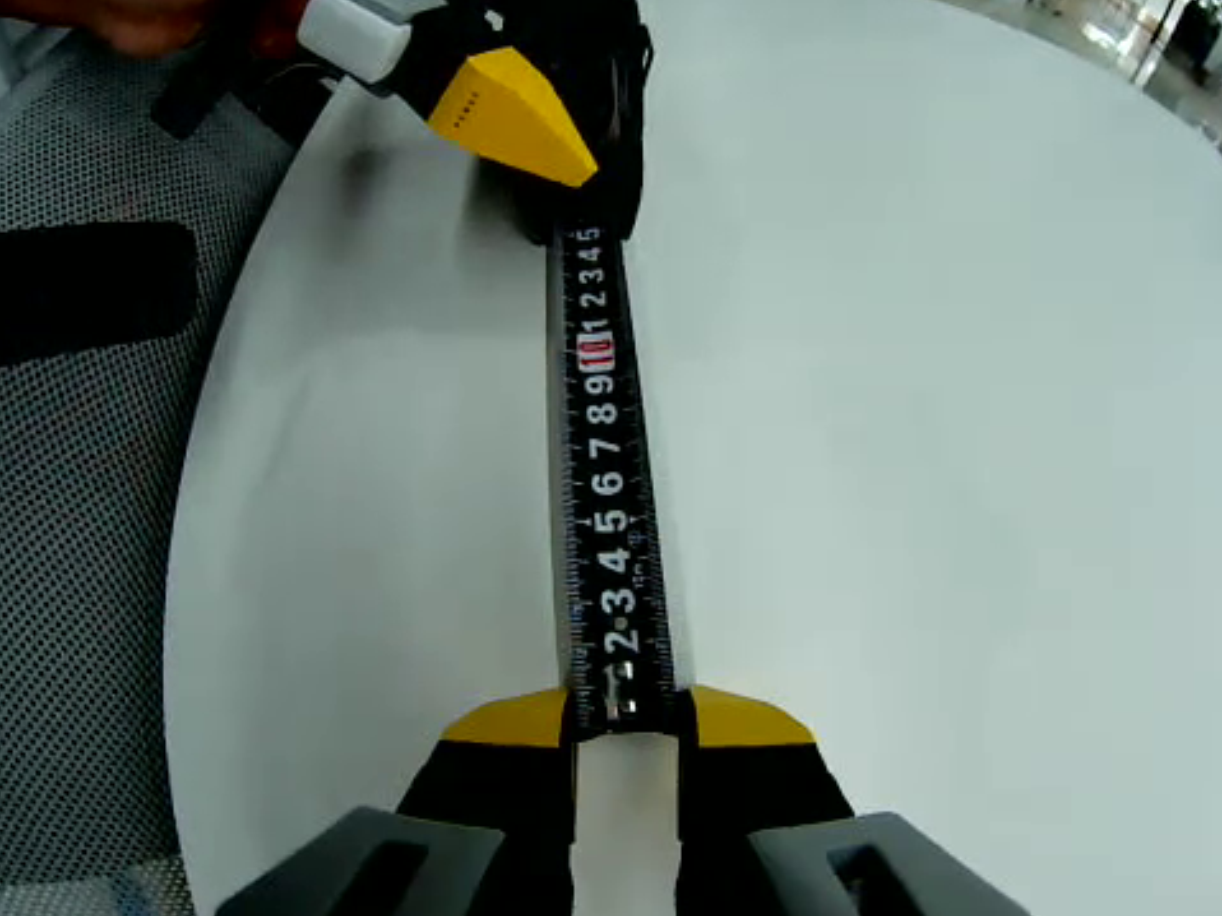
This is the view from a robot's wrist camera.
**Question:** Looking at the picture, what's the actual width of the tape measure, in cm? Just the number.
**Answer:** 2.1

